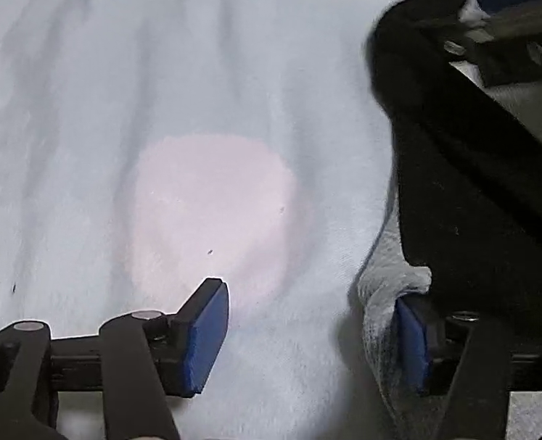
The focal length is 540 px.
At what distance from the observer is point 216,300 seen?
138 millimetres

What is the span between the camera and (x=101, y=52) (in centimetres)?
21.5

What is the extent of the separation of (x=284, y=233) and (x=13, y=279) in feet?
0.294

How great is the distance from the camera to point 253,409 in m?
0.145

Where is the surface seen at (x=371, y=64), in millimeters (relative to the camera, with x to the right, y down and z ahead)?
(43, -66, 222)

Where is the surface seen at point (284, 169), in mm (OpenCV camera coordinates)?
(5, -18, 191)

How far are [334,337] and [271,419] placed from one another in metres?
0.032

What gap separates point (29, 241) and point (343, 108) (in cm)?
12.9

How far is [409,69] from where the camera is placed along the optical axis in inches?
8.24

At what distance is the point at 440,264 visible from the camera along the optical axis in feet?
0.532

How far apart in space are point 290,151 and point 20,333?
0.127m

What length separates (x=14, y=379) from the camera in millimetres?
77

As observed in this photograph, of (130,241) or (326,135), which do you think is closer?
(130,241)

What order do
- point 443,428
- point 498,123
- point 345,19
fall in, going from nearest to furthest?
point 443,428
point 498,123
point 345,19

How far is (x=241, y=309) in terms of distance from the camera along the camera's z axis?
161 millimetres

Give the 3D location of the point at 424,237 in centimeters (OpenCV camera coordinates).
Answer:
(5.0, 0.6, 17.1)

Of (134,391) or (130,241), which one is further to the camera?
(130,241)

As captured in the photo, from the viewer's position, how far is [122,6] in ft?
0.768

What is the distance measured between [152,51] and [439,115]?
4.79 inches

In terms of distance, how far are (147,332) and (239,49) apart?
15.0 cm

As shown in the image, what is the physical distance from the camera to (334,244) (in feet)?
0.580

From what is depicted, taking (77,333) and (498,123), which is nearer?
(77,333)

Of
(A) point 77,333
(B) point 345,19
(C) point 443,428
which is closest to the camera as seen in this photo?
(C) point 443,428
